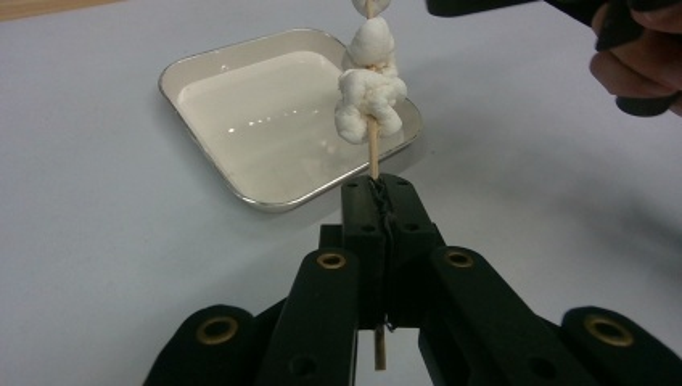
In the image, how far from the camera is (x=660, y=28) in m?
0.130

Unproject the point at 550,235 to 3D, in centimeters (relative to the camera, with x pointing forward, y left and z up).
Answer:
(23.8, -14.3, -2.9)

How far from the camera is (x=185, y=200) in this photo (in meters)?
0.211

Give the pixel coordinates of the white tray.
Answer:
(242, 103)

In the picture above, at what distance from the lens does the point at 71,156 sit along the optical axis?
0.217 metres

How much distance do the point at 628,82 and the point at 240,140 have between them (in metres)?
0.222

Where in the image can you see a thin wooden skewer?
[372, 151]

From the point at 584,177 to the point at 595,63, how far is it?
5.06 inches

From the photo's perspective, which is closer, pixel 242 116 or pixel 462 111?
pixel 242 116

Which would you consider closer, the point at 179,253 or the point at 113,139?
the point at 179,253

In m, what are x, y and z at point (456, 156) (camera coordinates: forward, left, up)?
(0.267, -0.088, 0.028)

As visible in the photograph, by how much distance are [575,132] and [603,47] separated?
0.630 feet

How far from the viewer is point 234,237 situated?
202 mm

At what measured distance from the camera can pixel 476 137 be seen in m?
0.284

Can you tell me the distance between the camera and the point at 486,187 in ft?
0.835

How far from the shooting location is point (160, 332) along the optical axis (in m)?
0.167

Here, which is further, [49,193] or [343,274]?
[49,193]

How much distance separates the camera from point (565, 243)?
0.772 ft

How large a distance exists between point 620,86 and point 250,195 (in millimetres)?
206
